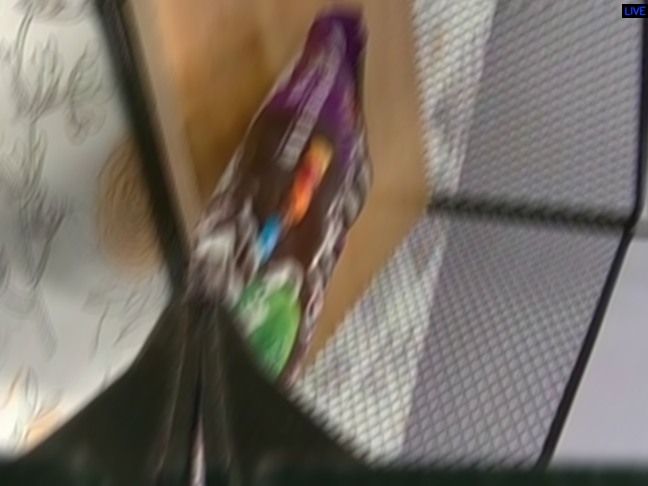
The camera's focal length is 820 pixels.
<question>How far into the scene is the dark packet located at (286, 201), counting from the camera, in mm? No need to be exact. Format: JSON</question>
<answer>{"value_mm": 173}</answer>
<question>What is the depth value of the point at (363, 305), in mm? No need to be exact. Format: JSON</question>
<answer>{"value_mm": 356}</answer>
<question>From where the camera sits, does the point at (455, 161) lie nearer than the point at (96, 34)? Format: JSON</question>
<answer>{"value": false}</answer>
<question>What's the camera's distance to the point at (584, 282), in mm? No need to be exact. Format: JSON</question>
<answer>{"value_mm": 310}</answer>
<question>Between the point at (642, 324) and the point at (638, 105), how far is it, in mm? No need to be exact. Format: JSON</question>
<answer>{"value_mm": 161}</answer>
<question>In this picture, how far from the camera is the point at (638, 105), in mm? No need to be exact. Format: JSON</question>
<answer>{"value_mm": 311}</answer>
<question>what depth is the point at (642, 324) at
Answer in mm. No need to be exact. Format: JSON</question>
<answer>{"value_mm": 437}</answer>
